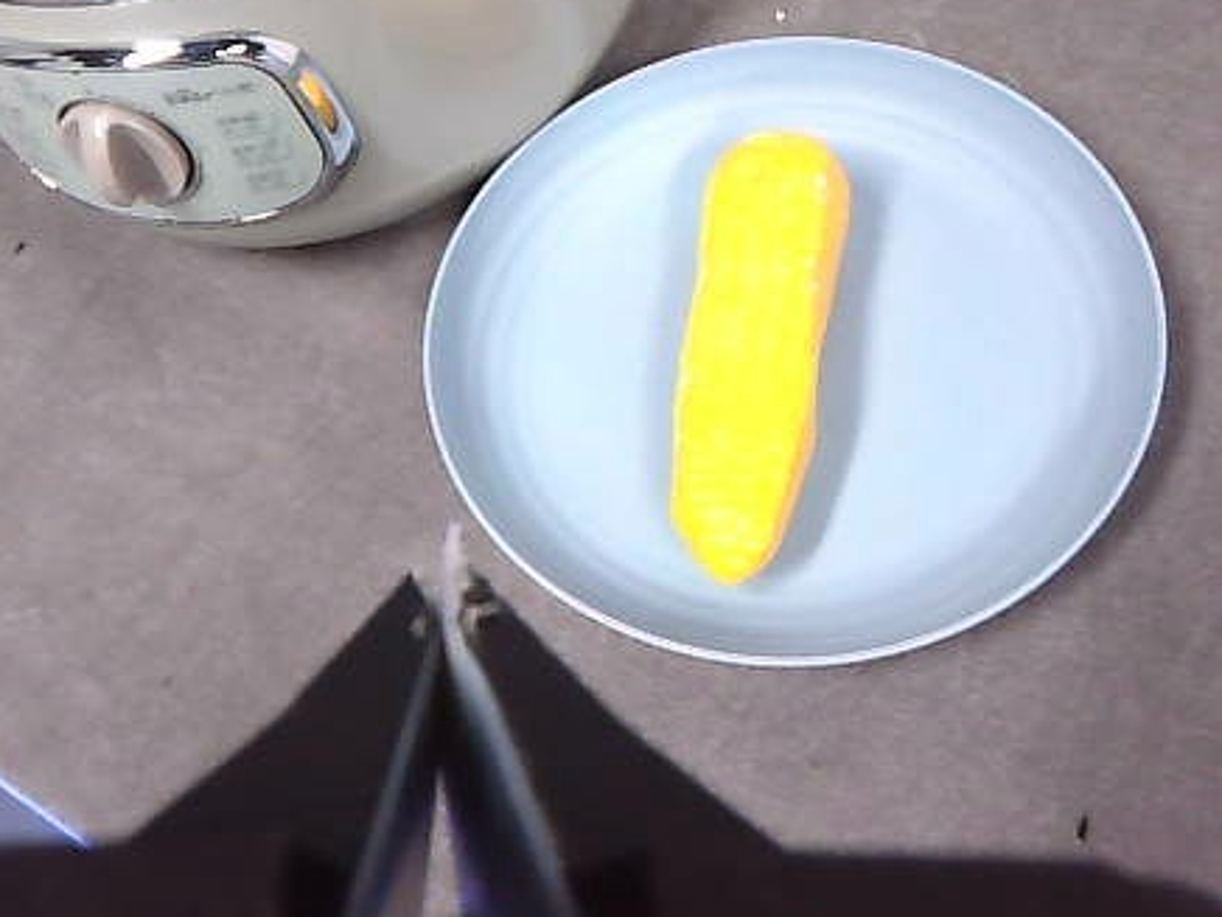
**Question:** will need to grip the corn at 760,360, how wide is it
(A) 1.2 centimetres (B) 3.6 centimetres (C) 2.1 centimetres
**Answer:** B

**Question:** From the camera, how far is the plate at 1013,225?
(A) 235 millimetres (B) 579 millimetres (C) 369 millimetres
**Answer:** C

